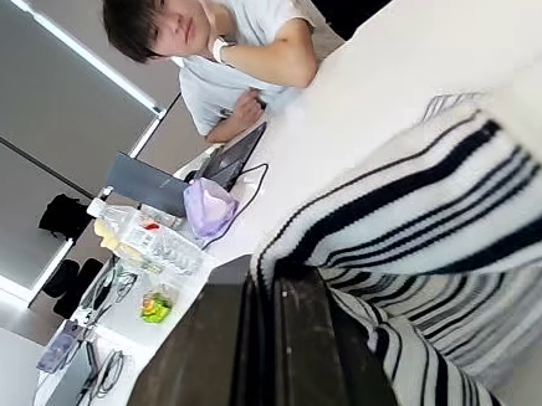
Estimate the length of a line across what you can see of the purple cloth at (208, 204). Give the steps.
True size: about 10.9 cm
Opposite edges: (190, 228), (221, 188)
Size in the image = sqrt((221 - 190)^2 + (228 - 188)^2) = 51 px
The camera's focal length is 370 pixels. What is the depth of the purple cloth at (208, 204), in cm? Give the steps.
Distance from the camera = focal length * true size / size in the image = 370 * 10.9 / 51 = 79.1 cm
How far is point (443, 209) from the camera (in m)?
0.078
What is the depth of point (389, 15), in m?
0.682
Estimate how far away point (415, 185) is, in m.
0.078
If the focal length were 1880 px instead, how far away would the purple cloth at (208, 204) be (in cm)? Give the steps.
Distance from the camera = focal length * true size / size in the image = 1880 * 10.9 / 51 = 401.8 cm
